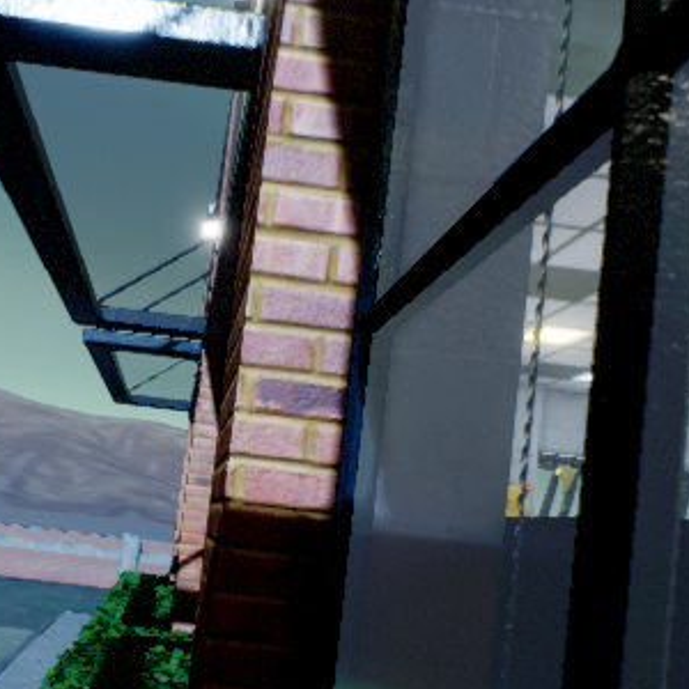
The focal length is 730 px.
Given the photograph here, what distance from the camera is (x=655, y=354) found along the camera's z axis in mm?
791

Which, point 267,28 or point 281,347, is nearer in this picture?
point 281,347

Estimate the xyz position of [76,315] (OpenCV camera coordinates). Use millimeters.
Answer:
(-2406, -259, 6395)

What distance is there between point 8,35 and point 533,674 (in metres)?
2.69

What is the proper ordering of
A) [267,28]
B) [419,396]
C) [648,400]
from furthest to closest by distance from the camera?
[267,28] → [419,396] → [648,400]

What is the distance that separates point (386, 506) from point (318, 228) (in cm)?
72

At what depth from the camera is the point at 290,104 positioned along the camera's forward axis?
201 cm

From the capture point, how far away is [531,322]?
980 centimetres

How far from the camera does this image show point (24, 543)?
60.4 ft

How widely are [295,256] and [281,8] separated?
2.15 ft

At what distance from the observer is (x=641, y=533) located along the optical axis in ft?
2.46

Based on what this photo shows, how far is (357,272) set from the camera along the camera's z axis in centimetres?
196

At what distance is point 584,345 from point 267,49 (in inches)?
348

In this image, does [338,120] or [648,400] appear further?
[338,120]

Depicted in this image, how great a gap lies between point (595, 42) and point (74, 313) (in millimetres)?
4208

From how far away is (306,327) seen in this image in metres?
1.90

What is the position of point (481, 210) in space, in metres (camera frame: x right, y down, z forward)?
(0.19, -0.19, 1.21)

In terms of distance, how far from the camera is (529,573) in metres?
1.74

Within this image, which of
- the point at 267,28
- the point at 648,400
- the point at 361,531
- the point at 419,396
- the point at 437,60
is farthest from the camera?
the point at 267,28

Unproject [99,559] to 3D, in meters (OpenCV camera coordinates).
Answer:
(-6.71, 5.89, 18.78)

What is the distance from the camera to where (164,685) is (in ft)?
13.8

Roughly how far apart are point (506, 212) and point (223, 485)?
3.25ft

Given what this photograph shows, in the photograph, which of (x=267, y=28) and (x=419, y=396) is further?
(x=267, y=28)
